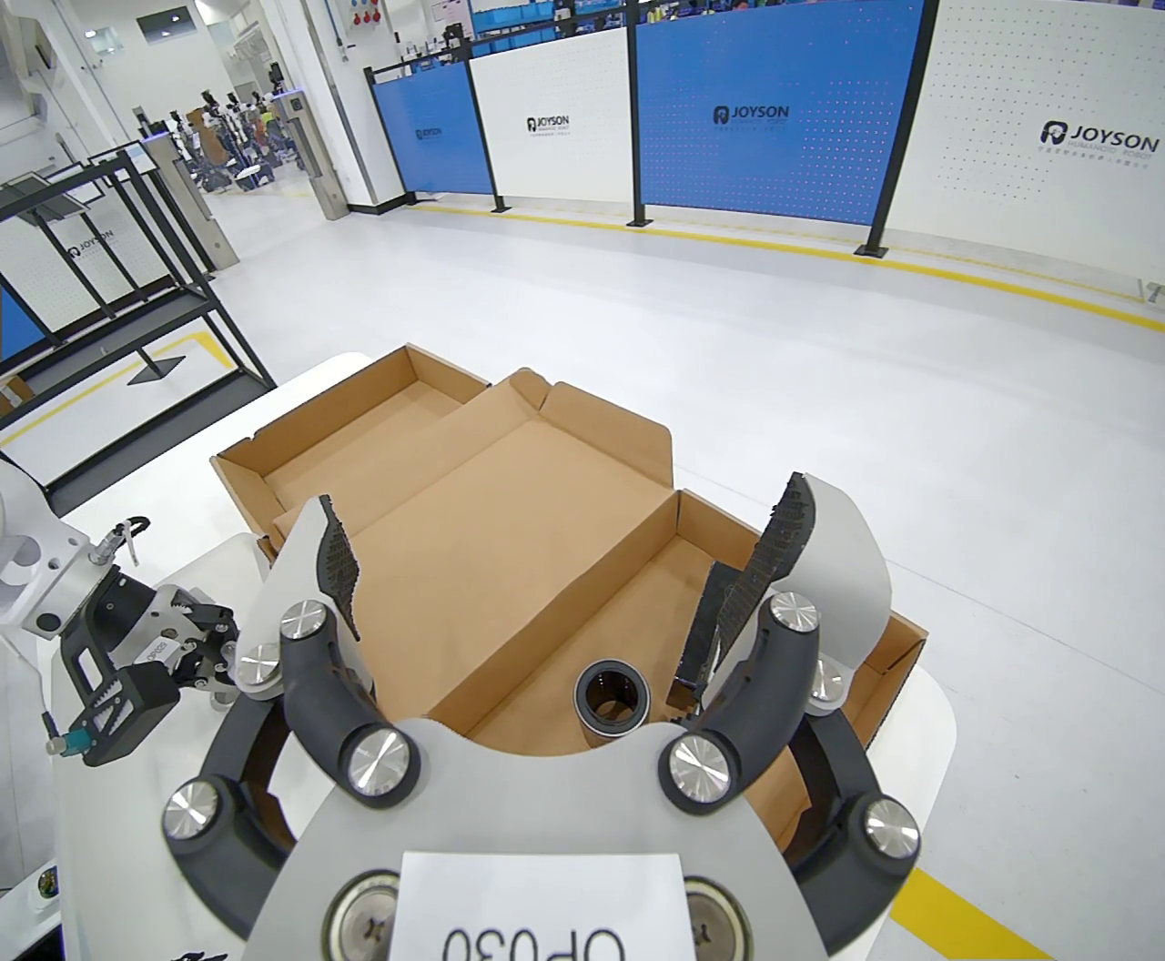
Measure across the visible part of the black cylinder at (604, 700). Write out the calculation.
Real span ~ 4.8 cm
Endpoints: (578, 714), (645, 681)
Apparent span = sqrt((645 - 578)**2 + (714 - 681)**2) = 75 px
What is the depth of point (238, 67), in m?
3.722
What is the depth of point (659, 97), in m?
2.135
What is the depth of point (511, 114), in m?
2.738
